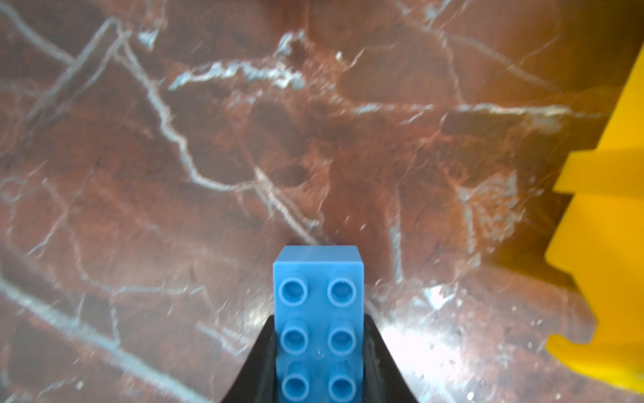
Input: What is the depth value of point 491,356?
1: 9.9 cm
2: 4.8 cm
3: 6.9 cm
Output: 1: 9.9 cm
Input: depth from camera for point 61,206
1: 19.4 cm
2: 10.1 cm
Output: 2: 10.1 cm
Input: Distance from point 491,356 to point 209,304?
1: 12.7 cm
2: 21.1 cm
Output: 1: 12.7 cm
Input: What's the depth of point 121,138 in this frame?
1: 19.8 cm
2: 9.7 cm
3: 82.8 cm
4: 40.5 cm
Output: 2: 9.7 cm
Input: Distance of point 258,172 from camera < 4 cm?
1: Yes
2: No
Output: 2: No
